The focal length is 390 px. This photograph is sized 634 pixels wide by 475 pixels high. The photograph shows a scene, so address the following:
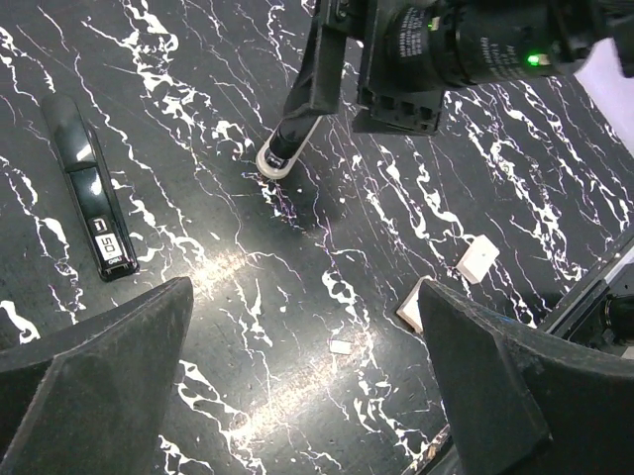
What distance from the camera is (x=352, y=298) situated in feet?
1.315

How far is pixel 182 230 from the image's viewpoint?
36.3 cm

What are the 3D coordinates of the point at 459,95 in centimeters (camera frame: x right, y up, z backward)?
(20.5, 20.0, -53.0)

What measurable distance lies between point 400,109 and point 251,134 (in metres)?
0.187

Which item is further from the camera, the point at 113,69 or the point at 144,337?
the point at 113,69

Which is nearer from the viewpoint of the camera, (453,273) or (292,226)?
(292,226)

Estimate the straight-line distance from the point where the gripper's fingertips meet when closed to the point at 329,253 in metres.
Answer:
0.257

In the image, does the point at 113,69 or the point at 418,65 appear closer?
the point at 418,65

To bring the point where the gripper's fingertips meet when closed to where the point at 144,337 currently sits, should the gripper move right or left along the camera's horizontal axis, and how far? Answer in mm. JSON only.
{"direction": "left", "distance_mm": 44}

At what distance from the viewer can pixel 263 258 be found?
14.99 inches

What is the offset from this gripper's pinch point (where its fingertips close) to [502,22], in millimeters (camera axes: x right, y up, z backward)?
(98, 127, -41)

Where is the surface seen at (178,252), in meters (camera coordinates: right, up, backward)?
(-0.120, -0.011, -0.356)

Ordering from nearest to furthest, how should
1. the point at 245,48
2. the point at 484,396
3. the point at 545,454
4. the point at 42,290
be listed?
the point at 545,454, the point at 484,396, the point at 42,290, the point at 245,48

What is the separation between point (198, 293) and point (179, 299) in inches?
8.93

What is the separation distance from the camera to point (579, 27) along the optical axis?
0.176 meters

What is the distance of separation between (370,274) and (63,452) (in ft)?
1.181

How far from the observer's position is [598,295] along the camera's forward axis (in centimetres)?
51.4

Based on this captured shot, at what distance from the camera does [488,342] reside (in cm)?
9.3

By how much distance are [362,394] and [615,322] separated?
0.366 metres

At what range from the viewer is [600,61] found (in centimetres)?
61.9

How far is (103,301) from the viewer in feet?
1.068

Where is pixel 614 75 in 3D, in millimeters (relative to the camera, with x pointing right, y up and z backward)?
(487, 264, -613)

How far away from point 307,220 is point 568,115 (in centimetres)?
48.2

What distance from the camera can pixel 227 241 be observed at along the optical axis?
373mm

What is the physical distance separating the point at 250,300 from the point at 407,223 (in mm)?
202

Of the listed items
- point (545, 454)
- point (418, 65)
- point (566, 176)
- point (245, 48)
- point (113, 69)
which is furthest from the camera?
point (566, 176)

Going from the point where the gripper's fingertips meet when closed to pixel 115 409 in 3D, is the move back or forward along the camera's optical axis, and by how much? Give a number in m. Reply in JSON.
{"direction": "back", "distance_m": 0.059}
